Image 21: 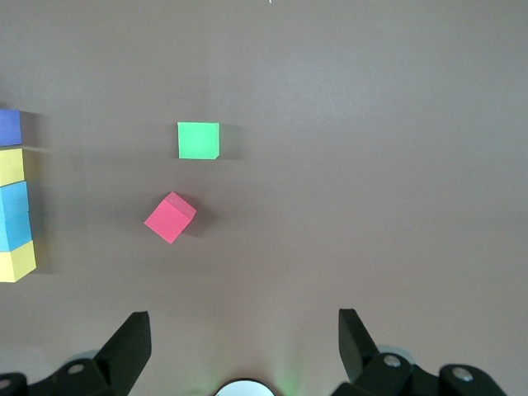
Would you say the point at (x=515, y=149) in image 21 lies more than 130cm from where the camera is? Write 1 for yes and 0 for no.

0

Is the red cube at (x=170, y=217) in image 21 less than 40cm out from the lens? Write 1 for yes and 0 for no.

0

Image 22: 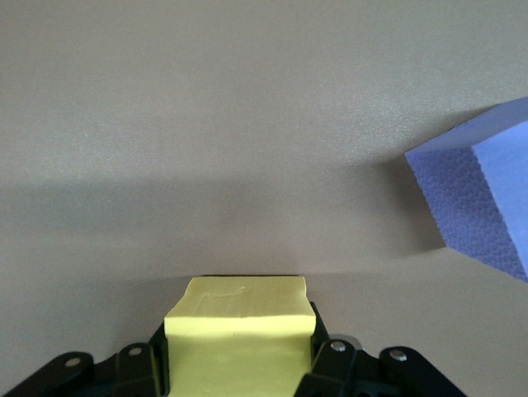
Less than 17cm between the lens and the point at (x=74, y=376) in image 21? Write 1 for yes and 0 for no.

1

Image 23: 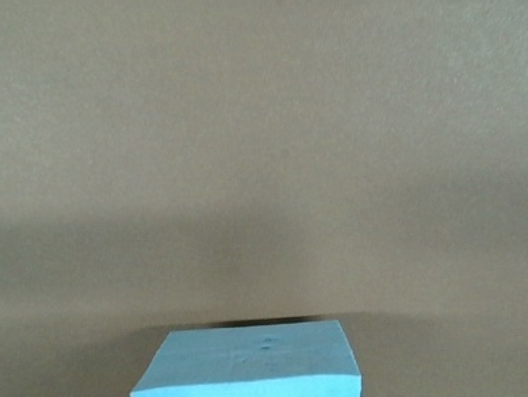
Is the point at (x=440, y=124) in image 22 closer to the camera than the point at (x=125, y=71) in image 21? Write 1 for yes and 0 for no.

1

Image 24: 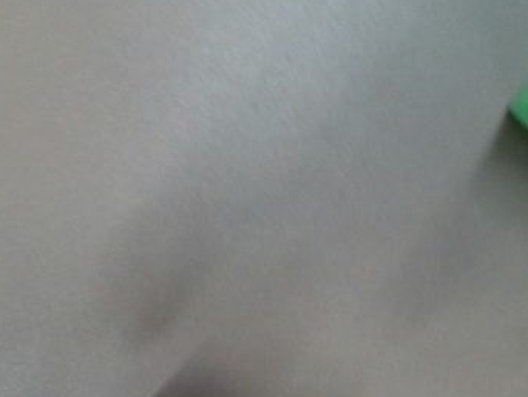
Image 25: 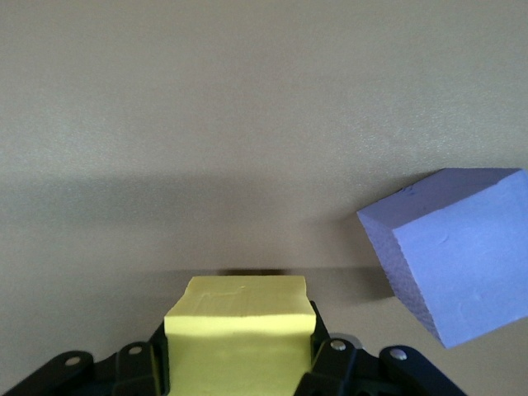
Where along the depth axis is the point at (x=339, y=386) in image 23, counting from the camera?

~13cm

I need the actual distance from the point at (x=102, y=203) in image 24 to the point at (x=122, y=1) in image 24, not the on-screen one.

~7cm

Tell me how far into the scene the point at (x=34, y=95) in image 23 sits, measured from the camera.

~20cm

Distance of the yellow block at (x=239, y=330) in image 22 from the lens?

~12cm

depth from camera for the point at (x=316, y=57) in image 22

~17cm

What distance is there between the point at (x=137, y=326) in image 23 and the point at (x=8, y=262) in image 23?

~6cm

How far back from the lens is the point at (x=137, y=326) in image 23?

~21cm

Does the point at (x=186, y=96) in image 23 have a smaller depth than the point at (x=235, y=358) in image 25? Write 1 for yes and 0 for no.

0

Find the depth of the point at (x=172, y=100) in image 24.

~22cm

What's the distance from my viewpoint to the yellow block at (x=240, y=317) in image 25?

~12cm

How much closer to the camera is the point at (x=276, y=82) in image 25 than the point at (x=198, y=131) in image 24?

3cm

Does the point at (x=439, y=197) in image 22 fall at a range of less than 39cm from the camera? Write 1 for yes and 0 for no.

1

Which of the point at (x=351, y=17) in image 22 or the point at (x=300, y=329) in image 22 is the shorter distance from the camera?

The point at (x=300, y=329) in image 22

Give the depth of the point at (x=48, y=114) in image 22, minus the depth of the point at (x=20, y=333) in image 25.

-3cm

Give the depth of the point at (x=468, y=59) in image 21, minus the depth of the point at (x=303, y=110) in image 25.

38cm

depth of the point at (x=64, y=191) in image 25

~20cm

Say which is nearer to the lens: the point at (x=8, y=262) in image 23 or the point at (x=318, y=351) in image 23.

The point at (x=318, y=351) in image 23

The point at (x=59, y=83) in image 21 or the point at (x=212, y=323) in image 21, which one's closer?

The point at (x=59, y=83) in image 21

